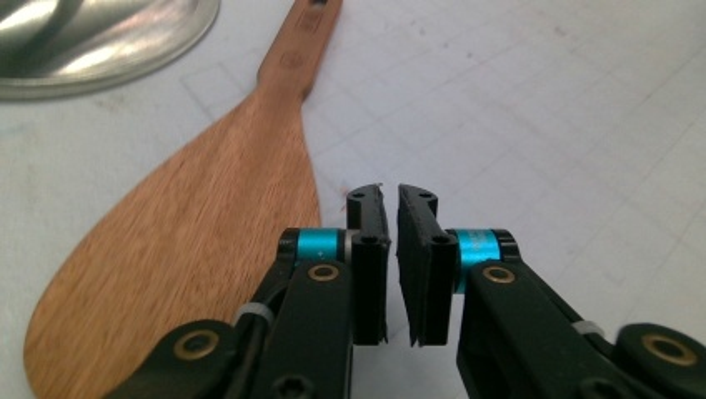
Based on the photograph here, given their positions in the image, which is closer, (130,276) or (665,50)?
(130,276)

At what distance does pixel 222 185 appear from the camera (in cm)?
13.4

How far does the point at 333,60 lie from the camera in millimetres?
184

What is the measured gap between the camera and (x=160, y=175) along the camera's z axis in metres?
0.134

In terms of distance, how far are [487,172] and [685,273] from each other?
0.274 feet

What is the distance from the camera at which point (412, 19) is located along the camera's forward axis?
21.3 cm

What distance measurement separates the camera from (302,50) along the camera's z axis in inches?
6.76

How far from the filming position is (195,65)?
17.1 cm

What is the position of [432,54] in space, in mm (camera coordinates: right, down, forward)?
(43, -80, 197)

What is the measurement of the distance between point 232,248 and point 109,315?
3.9 cm

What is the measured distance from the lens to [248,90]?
0.545ft

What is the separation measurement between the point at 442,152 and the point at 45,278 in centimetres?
15.0

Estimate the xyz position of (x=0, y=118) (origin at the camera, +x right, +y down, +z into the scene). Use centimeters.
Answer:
(-13.9, -3.2, 14.2)

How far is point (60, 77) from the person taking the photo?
0.151 m

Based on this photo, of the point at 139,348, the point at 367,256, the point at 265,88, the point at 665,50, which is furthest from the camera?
the point at 665,50

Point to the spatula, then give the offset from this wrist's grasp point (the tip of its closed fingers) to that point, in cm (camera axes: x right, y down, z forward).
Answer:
(192,231), offset (-6.5, 0.4, 1.0)

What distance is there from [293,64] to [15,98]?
11.3cm

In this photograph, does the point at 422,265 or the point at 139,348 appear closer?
the point at 422,265
